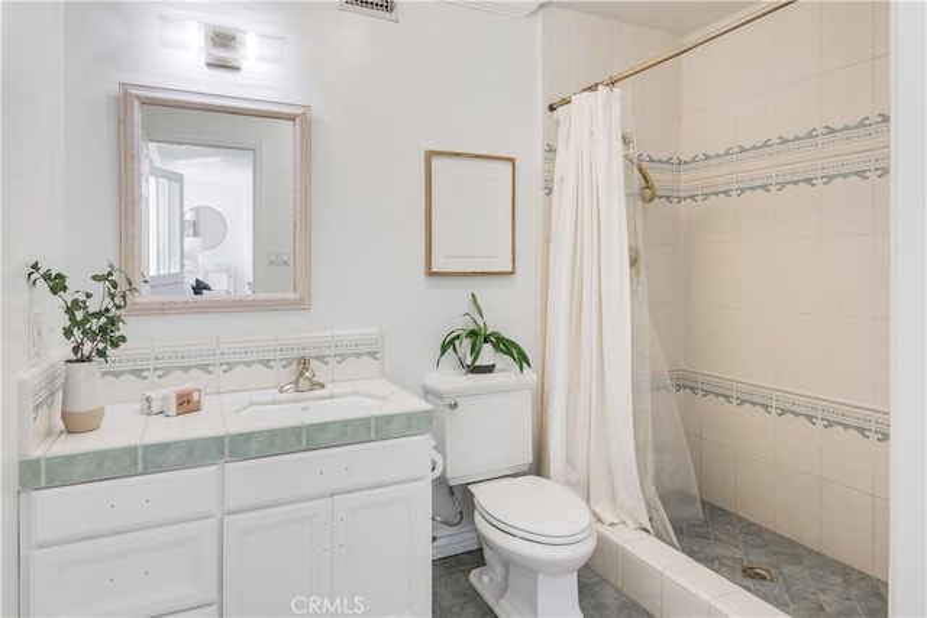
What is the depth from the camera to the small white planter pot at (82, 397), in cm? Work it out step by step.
Edges: (82, 361), (81, 433)
Physical span across the line of sight ≈ 20.0 cm
Span in the image = √((82 − 81)² + (433 − 361)²) = 72 px
Focal length ≈ 560 px
Depth = focal length × physical span ÷ span in the image = 560 × 20.0 ÷ 72 = 155.6 cm
